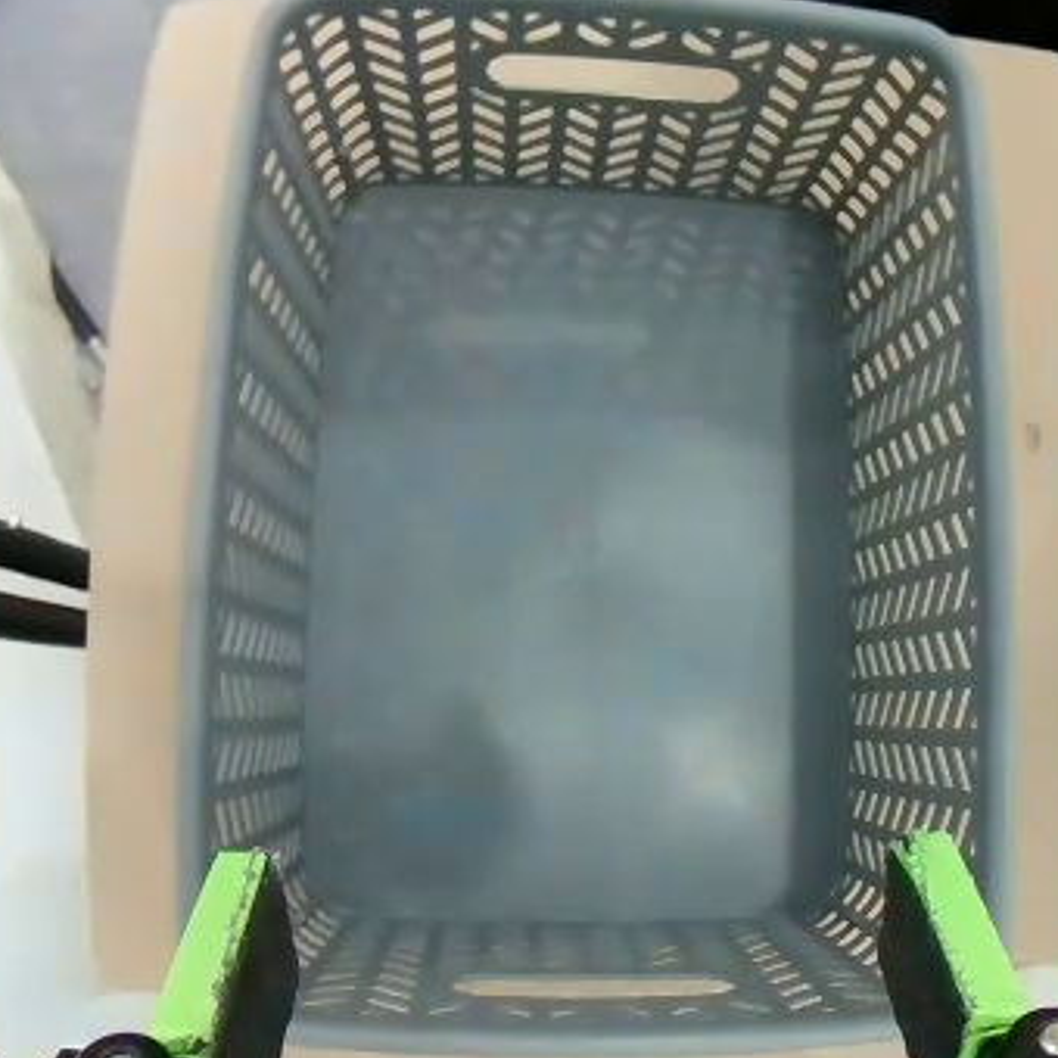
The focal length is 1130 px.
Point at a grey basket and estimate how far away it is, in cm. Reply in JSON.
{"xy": [602, 608], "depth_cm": 41.5}
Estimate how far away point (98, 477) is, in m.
0.400
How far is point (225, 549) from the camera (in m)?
0.295
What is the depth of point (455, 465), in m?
0.414
